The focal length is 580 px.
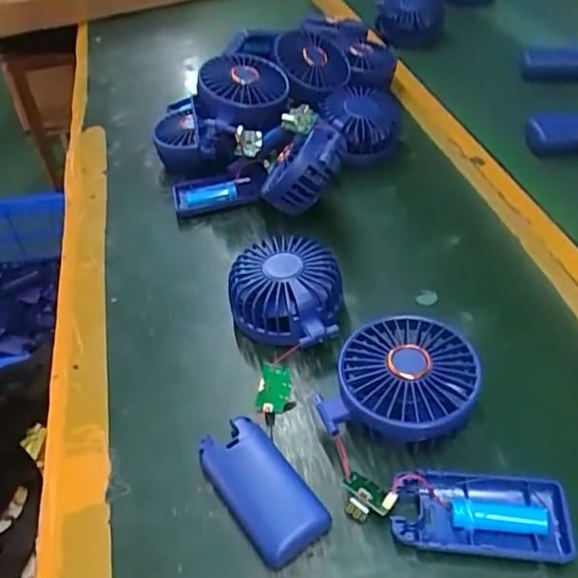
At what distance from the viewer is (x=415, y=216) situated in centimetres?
54.5

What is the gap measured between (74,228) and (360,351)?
1.112ft

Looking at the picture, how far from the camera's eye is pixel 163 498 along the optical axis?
363 mm

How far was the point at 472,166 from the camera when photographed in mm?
585

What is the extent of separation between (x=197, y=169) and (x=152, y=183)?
6.0 cm

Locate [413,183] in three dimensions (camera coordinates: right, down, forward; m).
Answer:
(0.123, -0.104, 0.581)

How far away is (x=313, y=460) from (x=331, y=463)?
12mm

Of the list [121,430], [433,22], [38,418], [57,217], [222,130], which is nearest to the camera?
[121,430]

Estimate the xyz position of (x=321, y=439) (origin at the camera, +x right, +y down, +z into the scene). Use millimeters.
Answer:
(22, 99, 384)

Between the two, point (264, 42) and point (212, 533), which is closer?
point (212, 533)

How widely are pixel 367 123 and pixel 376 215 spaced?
4.37 inches

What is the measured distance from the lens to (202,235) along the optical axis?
0.56m

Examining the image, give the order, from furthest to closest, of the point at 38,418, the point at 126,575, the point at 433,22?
the point at 433,22, the point at 38,418, the point at 126,575

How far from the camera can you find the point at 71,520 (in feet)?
1.17

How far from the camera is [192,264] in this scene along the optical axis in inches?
20.80

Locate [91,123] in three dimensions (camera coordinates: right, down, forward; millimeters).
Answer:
(-265, -223, 784)

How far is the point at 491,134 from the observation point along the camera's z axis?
3.165 ft

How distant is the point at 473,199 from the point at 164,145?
0.32 meters

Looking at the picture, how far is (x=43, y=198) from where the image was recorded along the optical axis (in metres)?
1.25

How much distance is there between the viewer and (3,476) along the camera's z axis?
0.61 m

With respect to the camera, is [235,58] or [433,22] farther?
[433,22]

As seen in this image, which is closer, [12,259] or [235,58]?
[235,58]

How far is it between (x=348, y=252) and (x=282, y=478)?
23.8 cm
